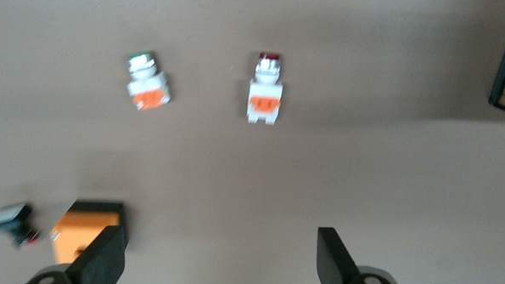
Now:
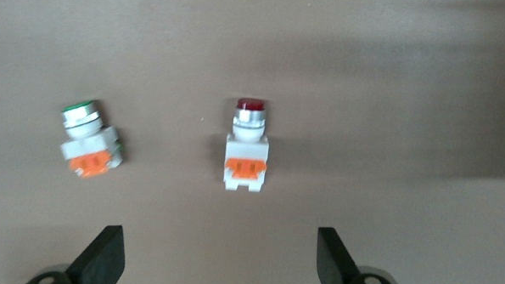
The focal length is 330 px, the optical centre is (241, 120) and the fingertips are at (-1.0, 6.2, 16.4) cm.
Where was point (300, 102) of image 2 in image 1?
[307, 55]
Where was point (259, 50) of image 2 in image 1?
[277, 14]
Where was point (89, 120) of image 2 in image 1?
[147, 66]
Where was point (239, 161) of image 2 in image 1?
[260, 99]
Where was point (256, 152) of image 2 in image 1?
[272, 93]
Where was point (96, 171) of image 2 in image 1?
[152, 105]
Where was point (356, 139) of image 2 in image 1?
[349, 85]
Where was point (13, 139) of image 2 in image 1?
[89, 79]
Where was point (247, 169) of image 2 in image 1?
[265, 105]
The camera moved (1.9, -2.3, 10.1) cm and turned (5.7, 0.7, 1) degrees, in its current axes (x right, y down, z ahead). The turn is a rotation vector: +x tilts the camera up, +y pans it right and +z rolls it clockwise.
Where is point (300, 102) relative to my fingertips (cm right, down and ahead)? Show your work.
In image 1: (307, 55)
Lens distortion: small
With the camera's turn undone = (307, 55) rotated by (-5.7, -0.7, -1) degrees = (301, 88)
Shift in y = 88 − 102 = -14 px
Pixels from centre = 88 − 120 = -32 px
Depth = (focal length × move down − pixels from centre × move ahead) / shift = (330 × (-2.3) − (-32) × 10.1) / (-14) = (-759 − (-323.2)) / (-14) = -435.8 / (-14) = 31.1 cm
Right of the camera = (x − centre x) × depth / focal length = (300 − 241) × 31.1 / 330 = 5.6 cm
Down from the camera = (y − centre y) × depth / focal length = (102 − 120) × 31.1 / 330 = -1.7 cm
From the fingertips = (right, down, depth) − fingertips = (5.6, -1.7, 31.1) − (-1.0, 6.2, 16.4) = (6.6, -7.9, 14.7) cm
Between the fingers? no
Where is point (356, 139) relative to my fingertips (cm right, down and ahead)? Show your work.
In image 1: (349, 85)
Lens distortion: small
With the camera's turn undone = (349, 85) rotated by (-5.7, -0.7, -1) degrees = (344, 116)
Shift in y = 116 − 139 = -23 px
Pixels from centre = 116 − 120 = -4 px
Depth = (focal length × move down − pixels from centre × move ahead) / shift = (330 × (-2.3) − (-4) × 10.1) / (-23) = (-759 − (-40.4)) / (-23) = -718.6 / (-23) = 31.2 cm
Right of the camera = (x − centre x) × depth / focal length = (356 − 241) × 31.2 / 330 = 10.9 cm
Down from the camera = (y − centre y) × depth / focal length = (139 − 120) × 31.2 / 330 = 1.8 cm
From the fingertips = (right, down, depth) − fingertips = (10.9, 1.8, 31.2) − (-1.0, 6.2, 16.4) = (11.9, -4.4, 14.8) cm
Between the fingers? no
